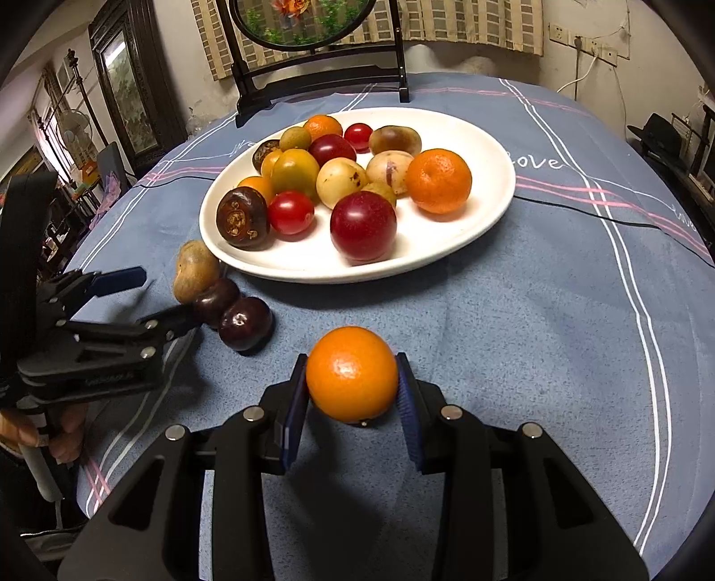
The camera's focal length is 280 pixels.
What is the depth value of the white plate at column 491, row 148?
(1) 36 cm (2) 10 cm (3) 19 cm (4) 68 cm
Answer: 3
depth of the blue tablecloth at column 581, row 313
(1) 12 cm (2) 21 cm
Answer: 1
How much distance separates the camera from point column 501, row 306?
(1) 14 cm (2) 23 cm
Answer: 1
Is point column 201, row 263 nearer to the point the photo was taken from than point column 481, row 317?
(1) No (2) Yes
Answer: 1
